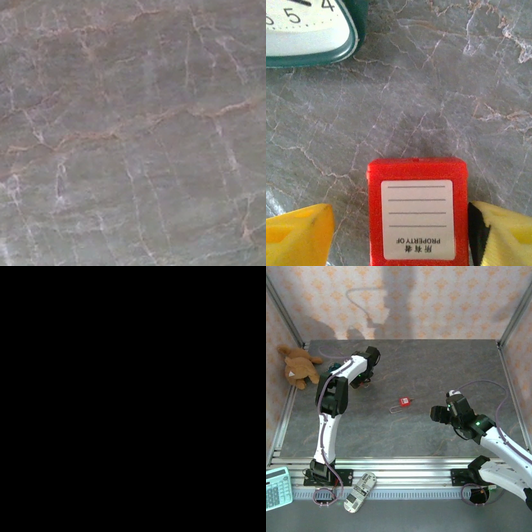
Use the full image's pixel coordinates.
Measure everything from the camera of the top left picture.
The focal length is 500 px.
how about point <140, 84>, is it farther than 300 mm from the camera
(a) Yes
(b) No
(b)
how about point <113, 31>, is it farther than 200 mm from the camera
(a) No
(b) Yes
(b)
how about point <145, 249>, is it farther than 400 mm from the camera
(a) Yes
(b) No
(b)
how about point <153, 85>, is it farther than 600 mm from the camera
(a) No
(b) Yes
(a)
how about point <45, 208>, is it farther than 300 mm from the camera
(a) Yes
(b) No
(b)
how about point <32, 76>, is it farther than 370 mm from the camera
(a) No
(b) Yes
(a)
